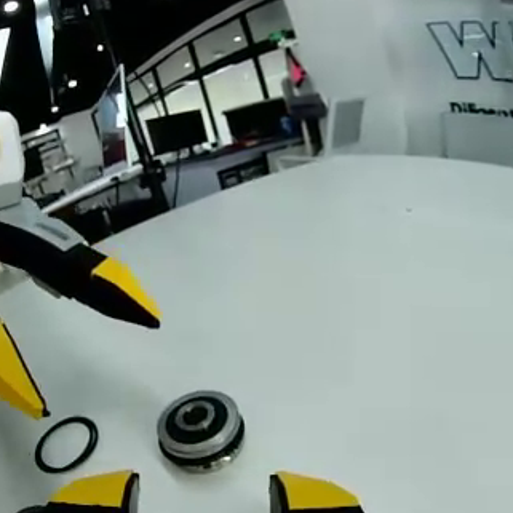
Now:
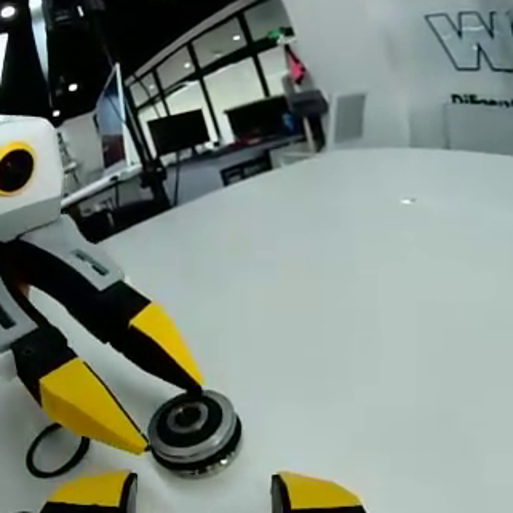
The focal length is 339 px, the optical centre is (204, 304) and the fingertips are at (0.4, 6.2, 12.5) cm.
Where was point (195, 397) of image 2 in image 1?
[203, 396]
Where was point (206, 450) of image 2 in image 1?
[211, 447]
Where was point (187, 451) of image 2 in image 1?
[193, 447]
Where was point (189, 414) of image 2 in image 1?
[196, 413]
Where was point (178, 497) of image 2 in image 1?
[183, 492]
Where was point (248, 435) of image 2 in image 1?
[250, 434]
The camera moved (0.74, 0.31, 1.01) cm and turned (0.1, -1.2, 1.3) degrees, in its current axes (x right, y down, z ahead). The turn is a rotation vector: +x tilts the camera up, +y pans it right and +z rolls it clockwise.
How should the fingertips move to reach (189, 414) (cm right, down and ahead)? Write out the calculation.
Match in image 1: (196, 413)
Lens distortion: small
With the camera's turn undone = (196, 413) rotated by (-0.1, 1.2, -1.3) degrees = (206, 414)
Disparity in x = 206 - 189 = 17 px
Pixels from centre = 206 - 204 = 2 px
Depth = (focal length * move right - pixels from centre * move ahead) / disparity = (339 * 0.74 - 2 * 1.01) / 17 = (250.86 - 2.02) / 17 = 248.84 / 17 = 14.6 cm
Right of the camera ~ -0.7 cm
Down from the camera ~ 4.9 cm
Offset = (right, down, depth) - fingertips = (-0.7, 4.9, 14.6) - (0.4, 6.2, 12.5) = (-1.1, -1.3, 2.1) cm
Would the fingertips close on that exact spot? no
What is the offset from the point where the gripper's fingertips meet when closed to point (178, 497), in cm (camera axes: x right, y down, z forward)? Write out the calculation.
Match in image 1: (183, 492)
Lens distortion: too large to triangulate
Estimated depth ~ 13.1 cm
Right of the camera ~ -1.2 cm
Down from the camera ~ 8.4 cm
Offset = (right, down, depth) - fingertips = (-1.2, 8.4, 13.1) - (0.4, 6.2, 12.5) = (-1.6, 2.2, 0.6) cm
Would the fingertips close on that exact spot? no
